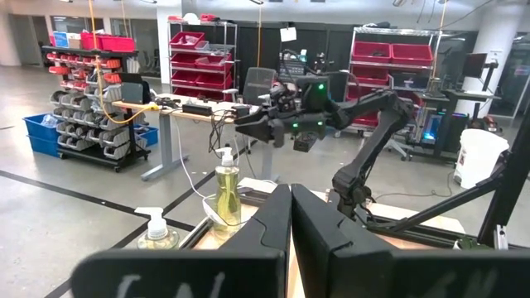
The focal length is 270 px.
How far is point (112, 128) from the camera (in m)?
2.742
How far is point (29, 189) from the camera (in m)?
2.434
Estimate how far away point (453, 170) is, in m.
3.492
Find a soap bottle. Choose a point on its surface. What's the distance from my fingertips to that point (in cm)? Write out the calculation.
Where the fingertips would meet: pixel (292, 198), depth ~ 11.0 cm
Soap bottle: pixel (227, 203), depth ~ 68.6 cm
Forward = object depth - fingertip depth = 68.6 - 11.0 = 57.6 cm
Right of the fingertips ~ -11.2 cm
Down from the fingertips ~ 11.3 cm
Total distance = sqrt(forward**2 + right**2 + down**2) = sqrt(57.6**2 + (-11.2)**2 + 11.3**2) = 59.8 cm
